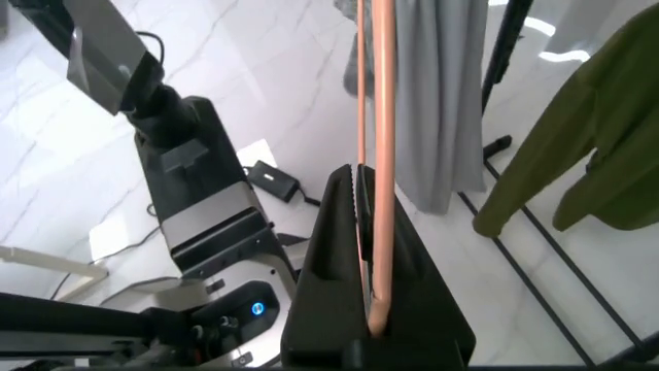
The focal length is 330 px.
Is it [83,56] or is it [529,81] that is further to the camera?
[529,81]

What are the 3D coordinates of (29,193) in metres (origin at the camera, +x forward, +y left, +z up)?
(1.574, 1.428, -0.036)

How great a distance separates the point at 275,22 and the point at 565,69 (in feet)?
4.489

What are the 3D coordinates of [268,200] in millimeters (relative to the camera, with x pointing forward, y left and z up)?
(1315, 231, -58)

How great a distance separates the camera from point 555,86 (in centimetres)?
128.4

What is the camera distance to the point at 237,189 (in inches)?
20.33

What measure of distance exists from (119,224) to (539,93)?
180.7 cm

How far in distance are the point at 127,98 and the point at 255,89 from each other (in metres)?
1.193

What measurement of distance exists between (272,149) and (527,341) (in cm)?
113.3

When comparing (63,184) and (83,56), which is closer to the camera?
(83,56)

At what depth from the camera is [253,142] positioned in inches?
57.32

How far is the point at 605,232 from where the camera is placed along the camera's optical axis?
3.445 ft

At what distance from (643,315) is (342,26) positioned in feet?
5.305

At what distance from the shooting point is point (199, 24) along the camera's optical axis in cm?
184.2

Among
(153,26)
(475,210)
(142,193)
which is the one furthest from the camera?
(153,26)

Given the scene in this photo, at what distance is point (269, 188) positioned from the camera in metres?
1.299

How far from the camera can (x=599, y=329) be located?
0.952 m

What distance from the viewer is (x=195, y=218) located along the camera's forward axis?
19.64 inches

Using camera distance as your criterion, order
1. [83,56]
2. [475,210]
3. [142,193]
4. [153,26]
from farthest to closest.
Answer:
[153,26]
[142,193]
[475,210]
[83,56]

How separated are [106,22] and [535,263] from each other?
123.3 cm

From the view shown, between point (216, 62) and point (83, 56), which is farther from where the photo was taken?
point (216, 62)

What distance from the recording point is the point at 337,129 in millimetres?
1427

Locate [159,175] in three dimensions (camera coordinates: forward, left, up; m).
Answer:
(0.547, 0.277, 0.017)
